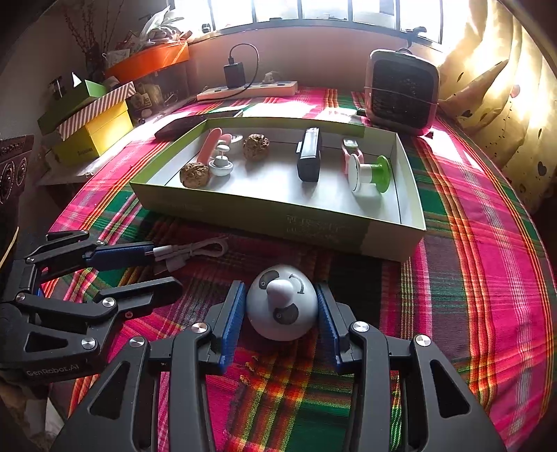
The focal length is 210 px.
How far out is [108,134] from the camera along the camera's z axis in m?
0.36

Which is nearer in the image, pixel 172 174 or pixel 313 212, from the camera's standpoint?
pixel 313 212

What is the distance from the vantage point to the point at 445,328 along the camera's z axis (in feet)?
0.32

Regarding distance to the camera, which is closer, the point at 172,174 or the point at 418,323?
the point at 418,323

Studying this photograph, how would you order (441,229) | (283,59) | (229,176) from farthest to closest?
(283,59) > (229,176) > (441,229)

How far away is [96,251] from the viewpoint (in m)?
0.11

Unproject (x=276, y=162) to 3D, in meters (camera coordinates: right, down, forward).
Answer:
(0.000, -0.075, 0.220)

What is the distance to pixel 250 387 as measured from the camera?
0.09m

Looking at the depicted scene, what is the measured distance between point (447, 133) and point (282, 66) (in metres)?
0.48

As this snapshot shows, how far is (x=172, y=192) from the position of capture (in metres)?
0.15

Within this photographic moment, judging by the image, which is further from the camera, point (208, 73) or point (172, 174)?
point (208, 73)

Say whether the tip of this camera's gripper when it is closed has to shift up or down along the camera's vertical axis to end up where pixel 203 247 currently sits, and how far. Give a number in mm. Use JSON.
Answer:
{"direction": "up", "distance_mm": 26}

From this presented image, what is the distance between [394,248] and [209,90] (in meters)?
0.59

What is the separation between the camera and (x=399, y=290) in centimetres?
12.2

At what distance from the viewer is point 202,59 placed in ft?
1.65

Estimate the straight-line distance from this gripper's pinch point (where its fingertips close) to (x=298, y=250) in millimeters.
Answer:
35

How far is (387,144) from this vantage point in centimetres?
20.4

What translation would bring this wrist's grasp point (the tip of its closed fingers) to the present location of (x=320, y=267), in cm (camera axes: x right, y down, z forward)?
(2.8, -1.4, 1.1)

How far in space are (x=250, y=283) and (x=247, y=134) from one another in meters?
0.20

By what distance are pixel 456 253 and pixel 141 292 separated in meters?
0.23

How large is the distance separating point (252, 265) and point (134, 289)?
7.9 centimetres

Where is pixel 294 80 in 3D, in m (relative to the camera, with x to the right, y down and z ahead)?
(0.052, -0.450, 0.512)

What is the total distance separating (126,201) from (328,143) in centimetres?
25.3

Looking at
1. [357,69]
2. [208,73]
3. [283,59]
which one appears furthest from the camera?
[208,73]

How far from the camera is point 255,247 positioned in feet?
0.51

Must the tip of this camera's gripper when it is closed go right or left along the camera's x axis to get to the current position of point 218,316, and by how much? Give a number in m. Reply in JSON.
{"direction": "left", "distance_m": 0.027}

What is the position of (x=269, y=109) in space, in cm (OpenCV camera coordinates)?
(-1.4, -22.8, 34.7)
